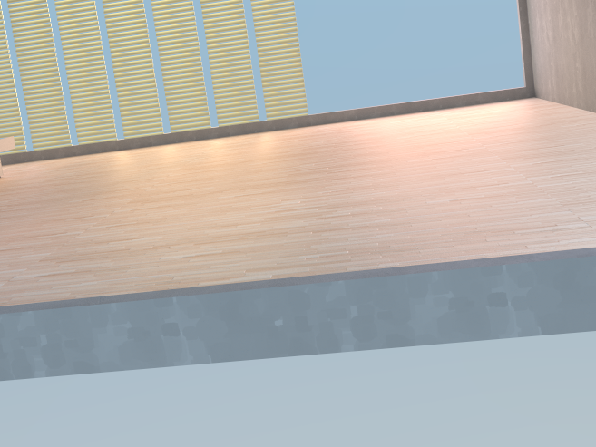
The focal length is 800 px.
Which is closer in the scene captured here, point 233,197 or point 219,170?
point 233,197

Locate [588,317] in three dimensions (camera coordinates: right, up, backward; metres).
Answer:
(0.89, -0.29, -2.55)

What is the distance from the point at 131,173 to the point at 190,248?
12.6 feet

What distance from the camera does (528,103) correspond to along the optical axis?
9.24 meters

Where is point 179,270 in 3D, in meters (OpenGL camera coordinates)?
(-0.53, -0.21, -3.57)

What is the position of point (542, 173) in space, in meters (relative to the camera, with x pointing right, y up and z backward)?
(1.42, 0.29, -4.78)

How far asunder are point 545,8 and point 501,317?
7.09 m

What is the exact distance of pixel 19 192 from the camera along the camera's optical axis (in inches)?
287

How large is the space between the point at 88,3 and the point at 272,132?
2.96 metres

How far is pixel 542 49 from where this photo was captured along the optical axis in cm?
920

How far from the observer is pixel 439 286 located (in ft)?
8.42

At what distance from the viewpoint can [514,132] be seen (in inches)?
268

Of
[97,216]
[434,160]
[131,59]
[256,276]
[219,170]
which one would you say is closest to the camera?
[256,276]

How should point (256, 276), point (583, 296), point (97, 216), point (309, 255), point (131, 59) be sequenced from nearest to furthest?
point (583, 296)
point (256, 276)
point (309, 255)
point (97, 216)
point (131, 59)

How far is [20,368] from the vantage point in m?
2.73

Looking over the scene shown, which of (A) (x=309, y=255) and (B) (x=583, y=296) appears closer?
(B) (x=583, y=296)

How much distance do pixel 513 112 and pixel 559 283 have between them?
6.23 metres

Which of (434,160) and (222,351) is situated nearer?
(222,351)

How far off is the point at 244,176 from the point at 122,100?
461cm

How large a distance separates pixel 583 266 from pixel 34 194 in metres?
5.51

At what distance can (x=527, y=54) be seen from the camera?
9.88 metres

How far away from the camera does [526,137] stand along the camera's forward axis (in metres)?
6.44

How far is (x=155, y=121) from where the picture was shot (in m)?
10.4
